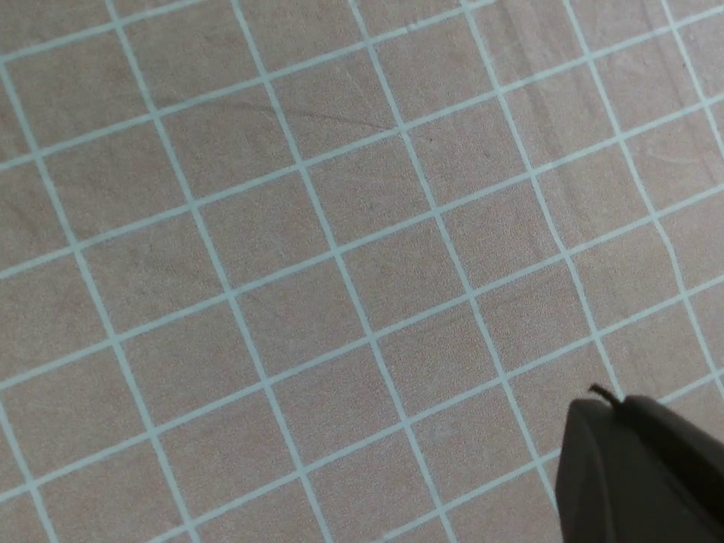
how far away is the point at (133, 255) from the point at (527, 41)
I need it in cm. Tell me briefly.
20.8 cm
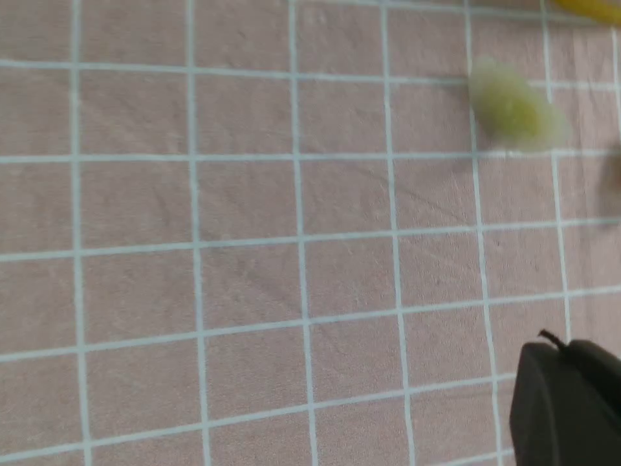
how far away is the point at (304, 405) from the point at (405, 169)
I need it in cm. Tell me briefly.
12.8 cm
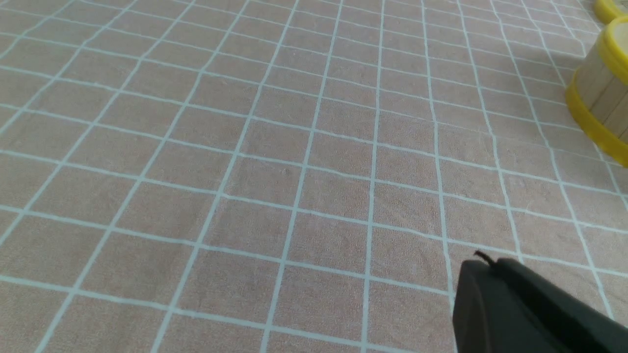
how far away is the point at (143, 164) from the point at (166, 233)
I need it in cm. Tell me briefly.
5.7 cm
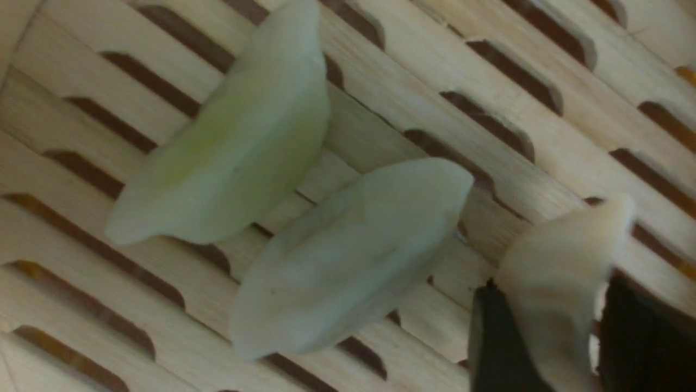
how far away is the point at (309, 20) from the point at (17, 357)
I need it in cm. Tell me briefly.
11.3 cm
